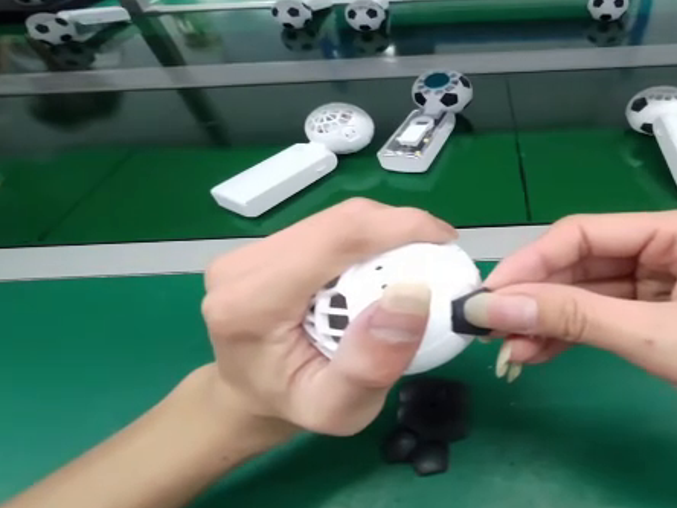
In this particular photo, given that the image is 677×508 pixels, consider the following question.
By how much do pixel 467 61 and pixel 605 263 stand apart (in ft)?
2.41

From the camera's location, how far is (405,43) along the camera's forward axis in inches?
31.48

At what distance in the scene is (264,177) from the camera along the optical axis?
1.413 ft

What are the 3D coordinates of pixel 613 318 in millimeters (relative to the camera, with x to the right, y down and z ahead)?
(79, 26, 128)

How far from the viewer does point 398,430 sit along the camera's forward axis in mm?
272

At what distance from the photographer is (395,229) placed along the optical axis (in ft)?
0.48

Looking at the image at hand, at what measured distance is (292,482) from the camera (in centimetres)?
27.4

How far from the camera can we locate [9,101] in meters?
1.40

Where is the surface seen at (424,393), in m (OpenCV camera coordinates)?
(0.050, 0.102, 0.282)

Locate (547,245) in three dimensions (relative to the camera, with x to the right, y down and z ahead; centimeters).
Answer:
(6.7, -0.3, 14.6)

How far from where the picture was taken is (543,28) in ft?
2.28

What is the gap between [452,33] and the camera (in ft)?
2.48

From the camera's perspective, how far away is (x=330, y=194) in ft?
1.61
